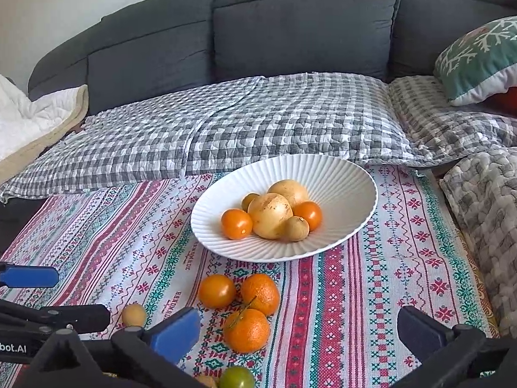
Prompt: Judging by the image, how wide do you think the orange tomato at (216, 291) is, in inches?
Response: approx. 1.4in

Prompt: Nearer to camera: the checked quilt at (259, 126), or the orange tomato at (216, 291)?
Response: the orange tomato

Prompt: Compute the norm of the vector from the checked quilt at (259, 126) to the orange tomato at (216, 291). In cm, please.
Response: approx. 31.8cm

